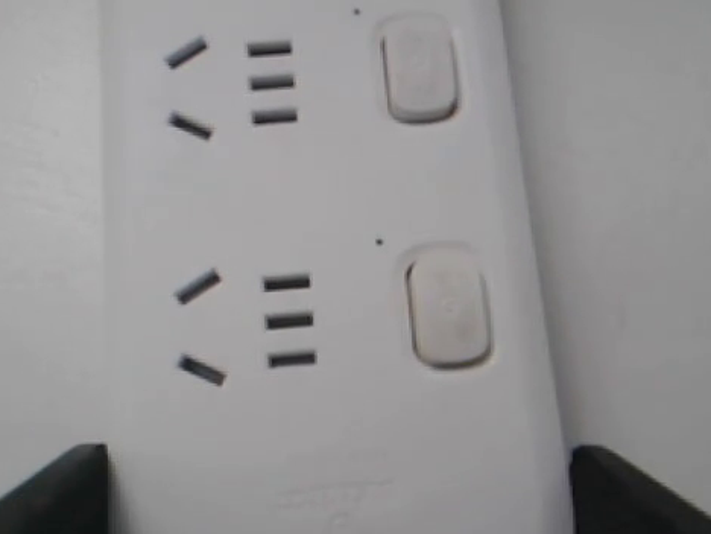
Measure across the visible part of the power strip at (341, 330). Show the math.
Actual size ≈ 6.6 cm
Edge pixels: (114, 334), (545, 327)
Size in the image = √((545 - 114)² + (334 - 327)²) = 431 px
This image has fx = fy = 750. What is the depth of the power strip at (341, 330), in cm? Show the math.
Distance from the camera = focal length × actual size / size in the image = 750 × 6.6 / 431 = 11.5 cm
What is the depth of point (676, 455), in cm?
14.0
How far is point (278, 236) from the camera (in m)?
0.114
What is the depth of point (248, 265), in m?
0.113
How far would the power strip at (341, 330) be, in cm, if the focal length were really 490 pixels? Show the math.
Distance from the camera = focal length × actual size / size in the image = 490 × 6.6 / 431 = 7.5 cm
